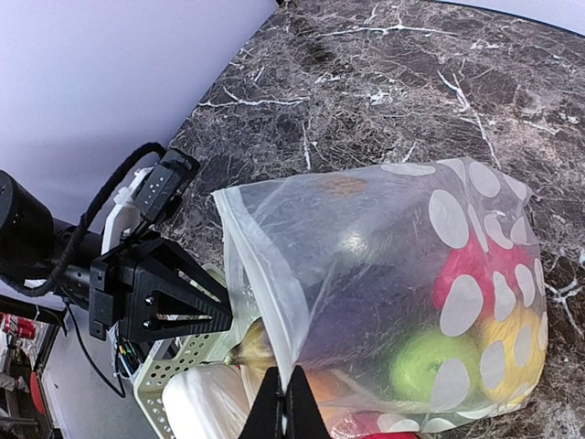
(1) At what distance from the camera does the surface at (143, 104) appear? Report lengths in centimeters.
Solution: 60.6 centimeters
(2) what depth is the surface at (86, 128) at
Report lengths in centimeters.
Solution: 54.2 centimeters
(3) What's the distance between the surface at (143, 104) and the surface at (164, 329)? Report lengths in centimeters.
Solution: 55.5 centimeters
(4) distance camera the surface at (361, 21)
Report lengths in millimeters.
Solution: 475 millimeters
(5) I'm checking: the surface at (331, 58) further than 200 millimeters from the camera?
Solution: yep
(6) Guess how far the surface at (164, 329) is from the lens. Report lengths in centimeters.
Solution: 22.0 centimeters
